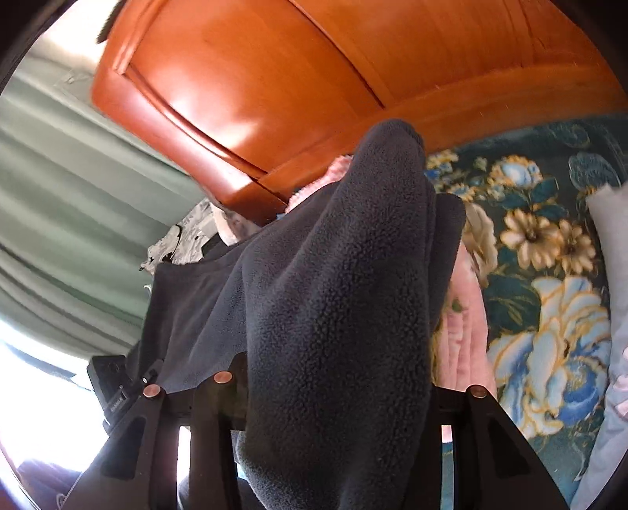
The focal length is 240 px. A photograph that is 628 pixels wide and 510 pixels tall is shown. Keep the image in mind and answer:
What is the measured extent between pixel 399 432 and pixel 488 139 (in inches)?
17.42

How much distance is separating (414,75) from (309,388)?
0.358 metres

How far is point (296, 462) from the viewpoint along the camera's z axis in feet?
0.184

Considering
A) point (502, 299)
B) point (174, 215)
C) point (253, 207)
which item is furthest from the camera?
point (174, 215)

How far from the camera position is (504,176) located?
253 millimetres

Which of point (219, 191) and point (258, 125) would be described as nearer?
point (258, 125)

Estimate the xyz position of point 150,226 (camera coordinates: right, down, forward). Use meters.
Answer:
(-0.847, -0.222, 1.027)

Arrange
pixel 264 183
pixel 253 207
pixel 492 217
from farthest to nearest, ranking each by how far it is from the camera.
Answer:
pixel 253 207, pixel 264 183, pixel 492 217

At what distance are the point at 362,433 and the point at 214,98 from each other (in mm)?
418

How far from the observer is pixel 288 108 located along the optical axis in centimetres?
30.3

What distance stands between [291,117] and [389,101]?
152mm

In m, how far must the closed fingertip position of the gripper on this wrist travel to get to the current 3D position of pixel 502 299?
0.245

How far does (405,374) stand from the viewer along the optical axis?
62 mm

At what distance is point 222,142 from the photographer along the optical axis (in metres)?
0.362

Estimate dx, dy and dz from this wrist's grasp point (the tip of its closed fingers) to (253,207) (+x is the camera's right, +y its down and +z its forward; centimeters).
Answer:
(-14.3, -18.3, 41.0)

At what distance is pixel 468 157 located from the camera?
0.995 feet

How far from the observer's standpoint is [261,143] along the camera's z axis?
1.210 ft

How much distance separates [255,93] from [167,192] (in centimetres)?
75.1

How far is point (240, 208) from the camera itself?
543mm

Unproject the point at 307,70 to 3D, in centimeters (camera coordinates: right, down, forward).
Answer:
(-0.9, -27.0, 24.2)

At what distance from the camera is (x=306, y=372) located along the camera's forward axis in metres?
0.064

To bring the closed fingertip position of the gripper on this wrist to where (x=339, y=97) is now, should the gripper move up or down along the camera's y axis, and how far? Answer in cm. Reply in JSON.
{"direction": "up", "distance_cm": 28.5}

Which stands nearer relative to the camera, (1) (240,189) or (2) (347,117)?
(2) (347,117)

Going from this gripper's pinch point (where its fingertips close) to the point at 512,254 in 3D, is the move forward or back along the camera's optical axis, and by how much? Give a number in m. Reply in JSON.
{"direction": "forward", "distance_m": 0.098}

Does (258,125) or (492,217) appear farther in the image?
(258,125)

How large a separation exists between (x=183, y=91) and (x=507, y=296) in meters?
0.538

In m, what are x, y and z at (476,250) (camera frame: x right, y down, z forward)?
(0.215, -0.025, 0.266)
